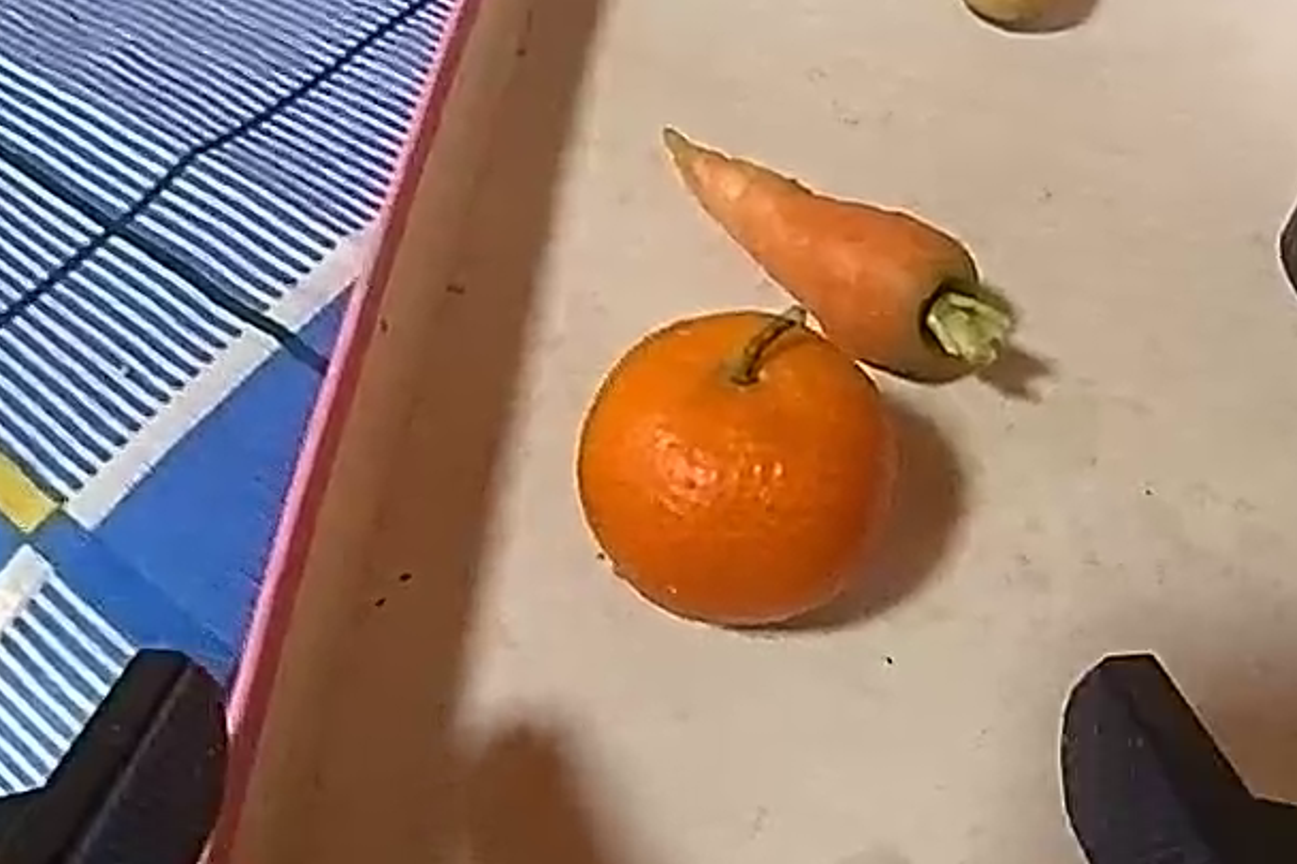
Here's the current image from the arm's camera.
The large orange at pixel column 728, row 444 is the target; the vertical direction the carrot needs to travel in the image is down.
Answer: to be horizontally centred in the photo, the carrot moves left.
